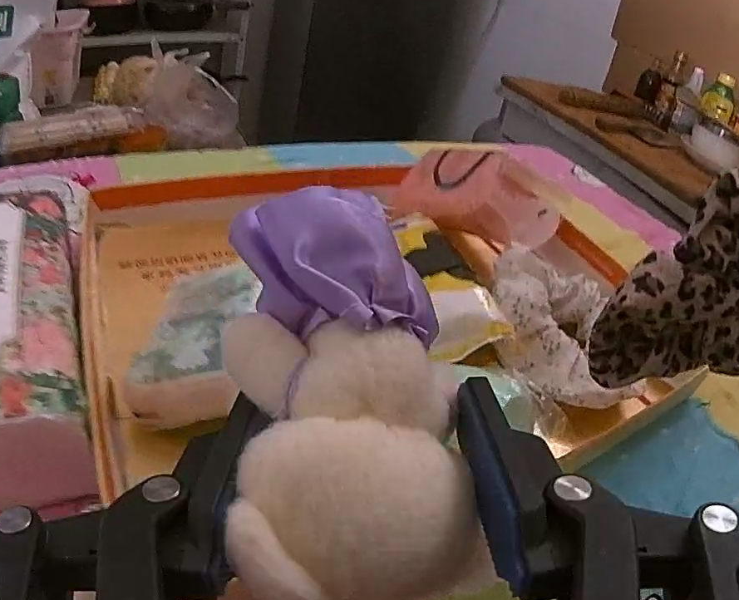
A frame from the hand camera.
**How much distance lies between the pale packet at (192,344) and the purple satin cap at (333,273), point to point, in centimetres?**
The distance is about 9.3cm.

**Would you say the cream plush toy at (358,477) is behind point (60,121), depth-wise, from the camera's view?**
no

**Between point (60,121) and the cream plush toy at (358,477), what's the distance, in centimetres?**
95.0cm or so.

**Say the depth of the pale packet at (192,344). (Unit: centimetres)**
The pale packet at (192,344) sits about 17.6cm away.

